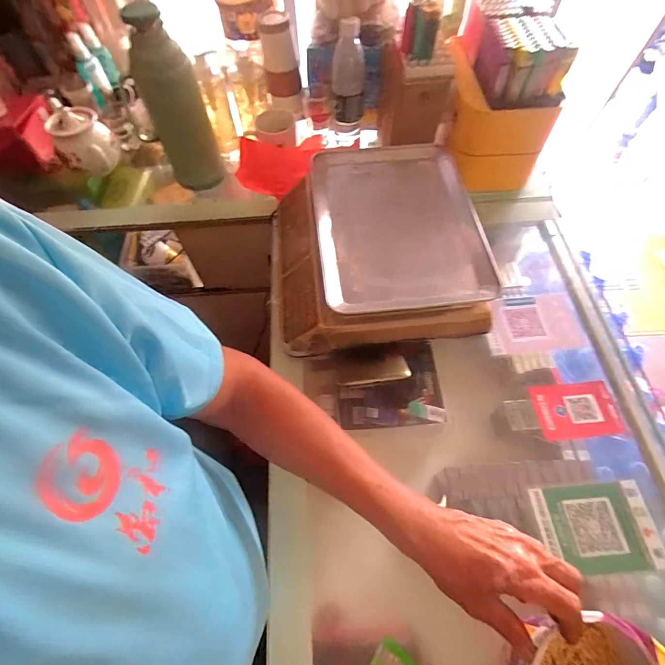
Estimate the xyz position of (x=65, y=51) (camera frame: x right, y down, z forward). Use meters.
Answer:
(-0.616, -0.647, 0.861)

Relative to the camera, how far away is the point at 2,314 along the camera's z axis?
0.178 m

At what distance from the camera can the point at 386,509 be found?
348mm

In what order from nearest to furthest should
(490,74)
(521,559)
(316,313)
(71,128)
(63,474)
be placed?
(63,474)
(521,559)
(316,313)
(490,74)
(71,128)

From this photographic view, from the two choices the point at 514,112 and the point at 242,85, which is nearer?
the point at 514,112

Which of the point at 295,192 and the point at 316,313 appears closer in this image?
the point at 316,313

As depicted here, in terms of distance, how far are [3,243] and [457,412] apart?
0.788 meters

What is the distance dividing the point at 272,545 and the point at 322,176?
0.629 m

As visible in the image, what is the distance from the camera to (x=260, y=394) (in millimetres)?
371

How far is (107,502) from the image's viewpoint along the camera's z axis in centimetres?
19.9

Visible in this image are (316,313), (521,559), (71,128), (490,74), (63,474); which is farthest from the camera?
(71,128)

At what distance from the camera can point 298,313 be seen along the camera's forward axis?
1.838 feet

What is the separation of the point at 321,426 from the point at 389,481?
0.088m

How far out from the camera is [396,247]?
0.738 meters

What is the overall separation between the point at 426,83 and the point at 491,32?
0.367 feet

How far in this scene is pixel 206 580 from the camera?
267 millimetres

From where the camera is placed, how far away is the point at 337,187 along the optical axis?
0.668 meters

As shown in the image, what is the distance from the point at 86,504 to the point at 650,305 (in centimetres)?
214.0

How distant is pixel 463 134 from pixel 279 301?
0.439 meters

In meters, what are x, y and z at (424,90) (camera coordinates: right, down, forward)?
(0.164, -0.430, 0.663)

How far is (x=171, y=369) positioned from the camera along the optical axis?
26.0 centimetres

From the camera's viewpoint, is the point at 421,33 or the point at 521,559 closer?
the point at 521,559

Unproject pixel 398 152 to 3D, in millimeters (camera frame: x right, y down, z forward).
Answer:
(112, -306, 636)
